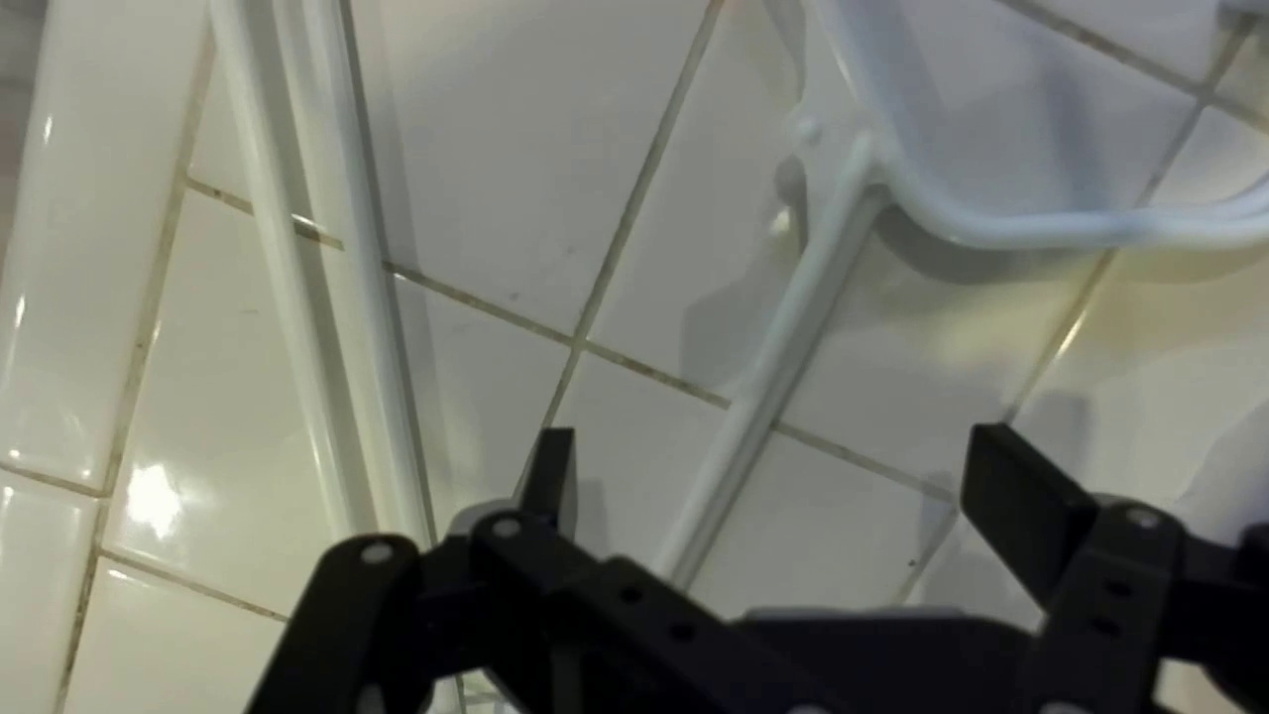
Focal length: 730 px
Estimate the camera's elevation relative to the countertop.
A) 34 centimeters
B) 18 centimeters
B

